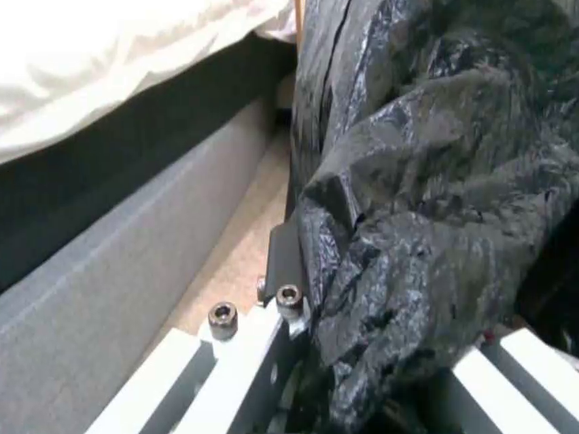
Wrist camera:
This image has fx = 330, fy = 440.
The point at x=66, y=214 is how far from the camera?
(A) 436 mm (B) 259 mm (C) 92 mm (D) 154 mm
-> A
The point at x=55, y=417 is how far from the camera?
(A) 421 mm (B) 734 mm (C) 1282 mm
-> A
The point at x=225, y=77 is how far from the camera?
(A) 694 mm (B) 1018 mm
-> A
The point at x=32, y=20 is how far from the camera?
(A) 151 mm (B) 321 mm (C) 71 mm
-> B
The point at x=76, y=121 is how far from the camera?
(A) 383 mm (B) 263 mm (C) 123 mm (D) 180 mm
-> A
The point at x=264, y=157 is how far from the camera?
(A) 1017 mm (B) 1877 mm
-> A
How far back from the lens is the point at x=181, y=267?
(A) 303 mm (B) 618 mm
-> B
